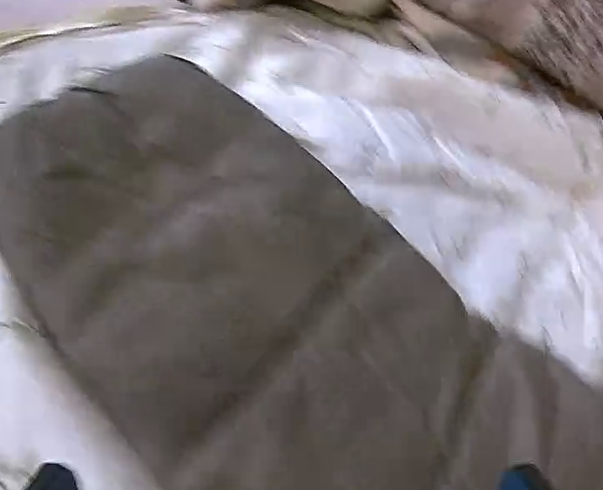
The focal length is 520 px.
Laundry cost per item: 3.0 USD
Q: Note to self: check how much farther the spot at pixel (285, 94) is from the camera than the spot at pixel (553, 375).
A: 91 mm
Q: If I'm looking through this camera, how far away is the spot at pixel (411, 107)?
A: 340 mm
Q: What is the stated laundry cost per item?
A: The stated laundry cost is 3.0 USD per item.
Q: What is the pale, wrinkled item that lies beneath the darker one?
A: A white cloth or bedsheet
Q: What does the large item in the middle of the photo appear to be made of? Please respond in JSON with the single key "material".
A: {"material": "fabric"}
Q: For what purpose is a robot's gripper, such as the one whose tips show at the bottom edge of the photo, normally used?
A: Grasping and holding objects
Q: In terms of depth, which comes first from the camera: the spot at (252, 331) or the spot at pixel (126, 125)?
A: The spot at (252, 331)
